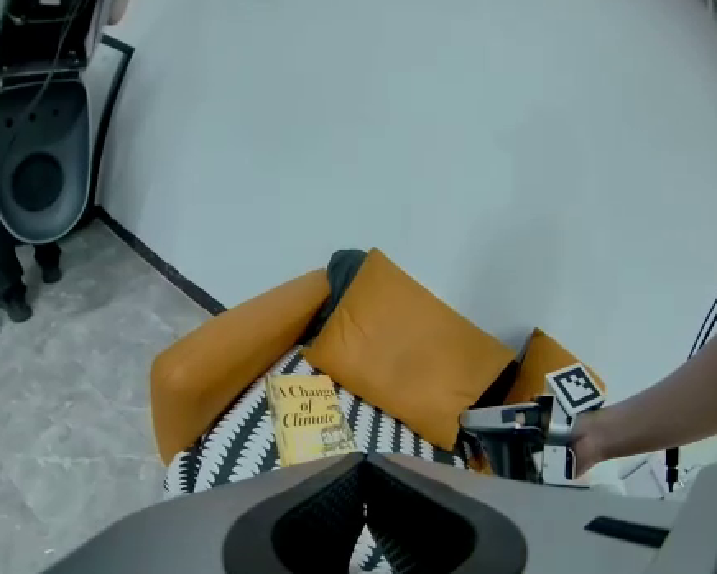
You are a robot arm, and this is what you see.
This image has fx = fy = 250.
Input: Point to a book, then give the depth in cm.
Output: x=311, y=418, 44.6 centimetres
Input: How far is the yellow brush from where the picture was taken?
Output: There isn't a yellow brush in this view.
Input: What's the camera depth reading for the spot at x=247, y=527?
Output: 4.2 centimetres
